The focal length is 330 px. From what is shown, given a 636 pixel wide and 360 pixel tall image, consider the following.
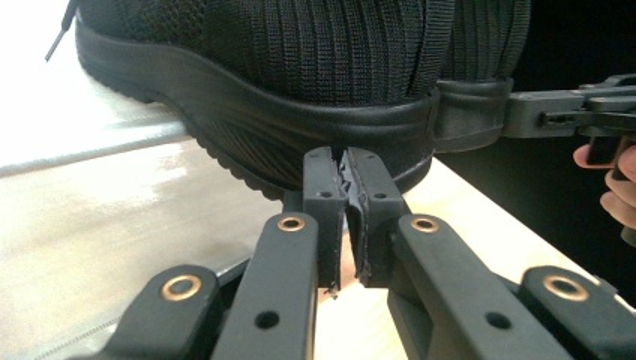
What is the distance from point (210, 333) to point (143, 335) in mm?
11

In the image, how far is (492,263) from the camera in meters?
0.43

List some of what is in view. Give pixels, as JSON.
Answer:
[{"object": "heel sole", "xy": [300, 128]}]

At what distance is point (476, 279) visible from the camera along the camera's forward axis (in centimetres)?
6.0

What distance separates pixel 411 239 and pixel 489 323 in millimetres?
23

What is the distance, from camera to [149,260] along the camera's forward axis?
311 millimetres

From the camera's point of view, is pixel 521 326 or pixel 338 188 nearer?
pixel 521 326

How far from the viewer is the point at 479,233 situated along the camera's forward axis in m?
0.47

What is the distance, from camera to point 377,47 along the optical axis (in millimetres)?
137

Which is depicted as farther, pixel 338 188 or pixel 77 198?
pixel 77 198

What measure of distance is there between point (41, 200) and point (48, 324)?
138 millimetres

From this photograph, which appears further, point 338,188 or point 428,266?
point 338,188

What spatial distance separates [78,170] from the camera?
36.5 centimetres

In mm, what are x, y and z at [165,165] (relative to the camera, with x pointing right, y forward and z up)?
(-190, 405, 18)

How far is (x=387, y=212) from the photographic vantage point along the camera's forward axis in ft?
0.28

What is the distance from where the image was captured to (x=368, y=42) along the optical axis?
0.14 m

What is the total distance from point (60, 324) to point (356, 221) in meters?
0.29

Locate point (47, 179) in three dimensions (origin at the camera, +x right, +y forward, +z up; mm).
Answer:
(-290, 346, 1)
